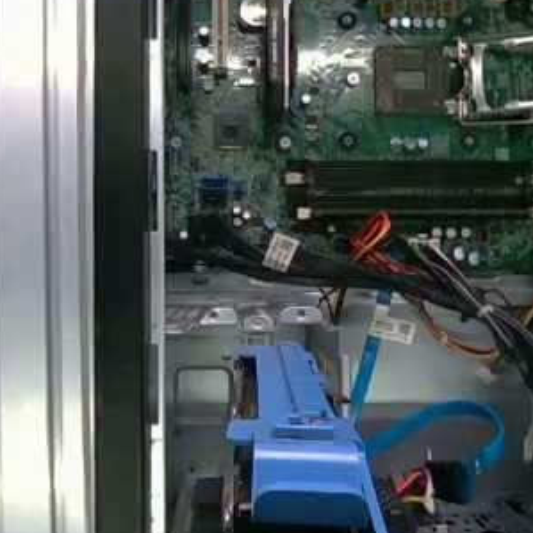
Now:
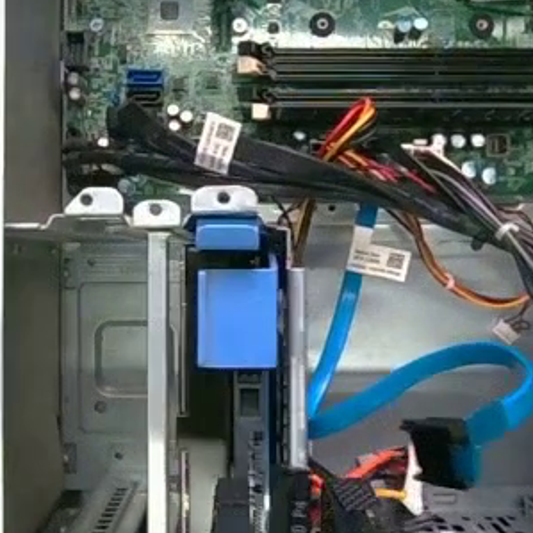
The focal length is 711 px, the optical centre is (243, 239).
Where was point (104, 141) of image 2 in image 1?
[184, 234]
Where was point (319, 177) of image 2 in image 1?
[352, 274]
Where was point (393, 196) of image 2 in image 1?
[404, 287]
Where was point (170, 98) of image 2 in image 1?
[232, 199]
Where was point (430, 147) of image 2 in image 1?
[430, 240]
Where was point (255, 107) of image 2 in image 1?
[300, 210]
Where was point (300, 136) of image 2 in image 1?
[332, 229]
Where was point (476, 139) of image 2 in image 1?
[465, 231]
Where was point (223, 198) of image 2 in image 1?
[300, 313]
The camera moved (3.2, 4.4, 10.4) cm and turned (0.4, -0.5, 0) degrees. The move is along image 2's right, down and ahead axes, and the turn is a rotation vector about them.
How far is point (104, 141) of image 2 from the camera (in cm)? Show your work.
In image 1: (184, 234)
Lens distortion: small
Corrected for the turn = (184, 234) rotated by (-0.4, 0.5, 0) degrees = (190, 239)
Shift in y = 239 - 141 = 98 px
Pixels from centre = 239 - 239 = 0 px
Depth = (focal length × move down - pixels from centre × move ahead) / shift = (711 × 4.4 - 0 × 10.4) / 98 = (3128.4 - 0) / 98 = 3128.4 / 98 = 31.9 cm
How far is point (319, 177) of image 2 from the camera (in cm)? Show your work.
In image 1: (352, 274)
Lens distortion: small
Corrected for the turn = (352, 274) rotated by (-0.4, 0.5, 0) degrees = (358, 279)
Shift in y = 279 - 177 = 102 px
Pixels from centre = 279 - 239 = 40 px
Depth = (focal length × move down - pixels from centre × move ahead) / shift = (711 × 4.4 - 40 × 10.4) / 102 = (3128.4 - 416) / 102 = 2712.4 / 102 = 26.6 cm
